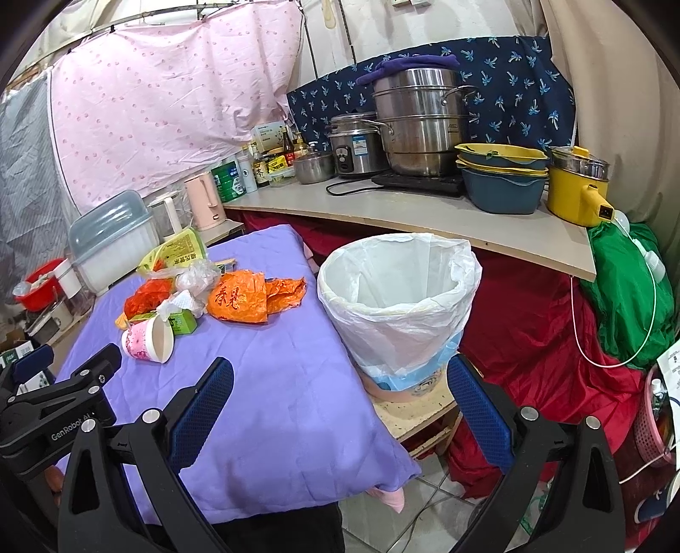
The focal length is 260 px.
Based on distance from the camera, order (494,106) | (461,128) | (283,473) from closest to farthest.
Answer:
(283,473) < (461,128) < (494,106)

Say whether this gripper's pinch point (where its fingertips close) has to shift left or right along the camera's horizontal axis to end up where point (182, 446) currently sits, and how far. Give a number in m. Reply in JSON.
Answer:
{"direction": "left", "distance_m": 0.051}

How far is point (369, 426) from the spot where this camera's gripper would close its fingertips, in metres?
0.15

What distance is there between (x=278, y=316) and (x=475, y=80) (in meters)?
1.00

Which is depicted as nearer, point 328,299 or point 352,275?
point 328,299

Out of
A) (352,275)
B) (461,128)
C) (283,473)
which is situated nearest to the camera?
(283,473)

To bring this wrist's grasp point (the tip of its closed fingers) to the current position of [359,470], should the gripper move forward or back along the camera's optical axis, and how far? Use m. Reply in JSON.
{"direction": "forward", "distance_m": 0.073}

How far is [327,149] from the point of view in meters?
1.34

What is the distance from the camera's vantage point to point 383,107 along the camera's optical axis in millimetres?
598

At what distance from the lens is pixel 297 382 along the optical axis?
11.37 inches

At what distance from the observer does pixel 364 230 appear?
2.458 feet

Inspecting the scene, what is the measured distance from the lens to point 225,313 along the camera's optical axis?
380mm

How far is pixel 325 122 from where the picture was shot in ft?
3.94

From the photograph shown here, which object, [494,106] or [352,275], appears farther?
[494,106]

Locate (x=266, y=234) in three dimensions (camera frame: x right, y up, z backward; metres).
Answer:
(-0.208, 0.143, -0.699)

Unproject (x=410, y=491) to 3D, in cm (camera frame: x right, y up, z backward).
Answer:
(23.2, -69.0, -66.8)

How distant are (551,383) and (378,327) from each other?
0.55 m

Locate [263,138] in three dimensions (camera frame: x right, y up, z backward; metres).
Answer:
(-0.435, 0.818, -1.247)

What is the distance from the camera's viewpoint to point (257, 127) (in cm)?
121.3

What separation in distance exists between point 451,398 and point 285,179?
3.535ft

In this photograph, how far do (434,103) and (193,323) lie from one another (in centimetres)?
72.1

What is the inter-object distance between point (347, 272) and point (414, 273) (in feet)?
0.46

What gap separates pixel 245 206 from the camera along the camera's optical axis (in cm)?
95.8

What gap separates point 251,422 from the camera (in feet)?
0.81

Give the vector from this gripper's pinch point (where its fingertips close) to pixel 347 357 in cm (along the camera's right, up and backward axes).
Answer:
(0.5, -5.2, -18.9)

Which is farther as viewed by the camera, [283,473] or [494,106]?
[494,106]

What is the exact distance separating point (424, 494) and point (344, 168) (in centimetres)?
120.1
